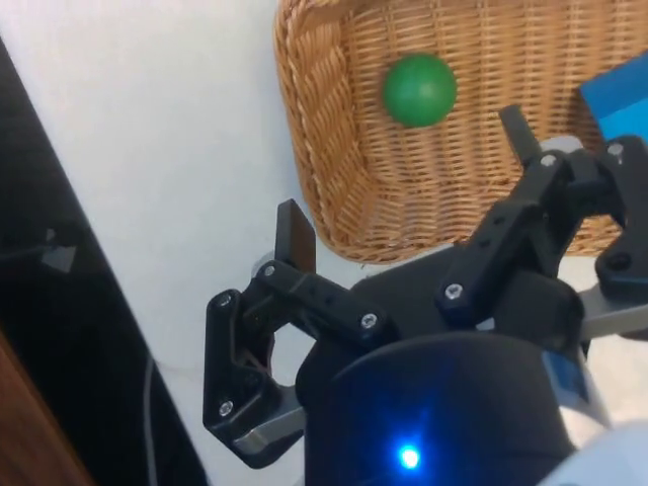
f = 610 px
**Question:** Give me the range from the camera to the blue cube at (624,91). (in centimetres)
**Answer:** It's 35 centimeters away.

**Question:** depth from camera for the spot at pixel (162,237)
(in centimetres)
**Answer:** The depth is 52 centimeters.

**Question:** Do you think the green ball at (418,89) or the spot at pixel (9,420) is closer to the camera?
**Answer:** Should be the green ball at (418,89).

**Question:** Guess how far the wicker basket at (334,153) is from the lens. (in centimetres)
**Answer:** Estimated at 41 centimeters.

**Question:** What distance is the spot at pixel (196,126) from the camera at? (in centimetres)
**Answer:** 46 centimeters, roughly.

**Question:** am i right that the spot at pixel (5,376) is further from camera than the spot at pixel (109,78)
Answer yes or no.
**Answer:** yes

**Question:** What's the camera's distance to the spot at pixel (129,117)? (in centimetres)
**Answer:** I'd say 46 centimeters.

